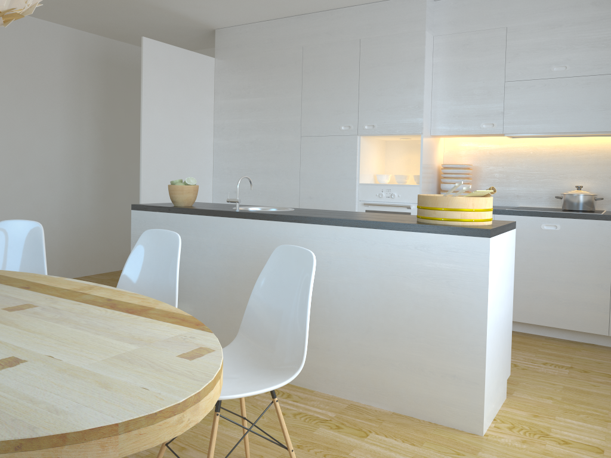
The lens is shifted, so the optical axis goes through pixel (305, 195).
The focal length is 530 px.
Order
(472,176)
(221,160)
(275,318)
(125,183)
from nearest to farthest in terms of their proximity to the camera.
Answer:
(275,318)
(472,176)
(221,160)
(125,183)

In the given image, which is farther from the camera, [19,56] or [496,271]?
[19,56]

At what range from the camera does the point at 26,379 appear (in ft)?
3.64

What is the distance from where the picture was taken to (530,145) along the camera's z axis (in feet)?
14.8

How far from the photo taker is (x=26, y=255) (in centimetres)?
280

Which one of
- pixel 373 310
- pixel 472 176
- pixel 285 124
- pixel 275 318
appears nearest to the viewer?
pixel 275 318

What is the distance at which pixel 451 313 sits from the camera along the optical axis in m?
2.48

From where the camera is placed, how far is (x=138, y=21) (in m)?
5.36

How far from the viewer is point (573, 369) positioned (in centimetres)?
330

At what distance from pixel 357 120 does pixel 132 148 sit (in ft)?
10.1

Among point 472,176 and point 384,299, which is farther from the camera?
point 472,176

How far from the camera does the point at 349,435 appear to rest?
2.39 meters

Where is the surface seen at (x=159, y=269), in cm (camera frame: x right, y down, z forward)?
(-68, 34, 247)

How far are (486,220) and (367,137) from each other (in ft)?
7.76

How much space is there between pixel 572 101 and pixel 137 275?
3351 millimetres

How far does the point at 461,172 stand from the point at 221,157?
2.46 meters

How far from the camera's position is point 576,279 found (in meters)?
3.81

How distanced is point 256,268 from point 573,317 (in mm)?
2394

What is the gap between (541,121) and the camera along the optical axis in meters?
4.10

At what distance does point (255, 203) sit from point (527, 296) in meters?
2.65

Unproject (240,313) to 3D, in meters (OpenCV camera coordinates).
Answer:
(-0.39, 0.70, 3.15)

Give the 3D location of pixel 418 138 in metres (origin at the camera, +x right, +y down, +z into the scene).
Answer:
(1.02, -0.52, 4.77)

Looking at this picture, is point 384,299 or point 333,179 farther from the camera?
point 333,179
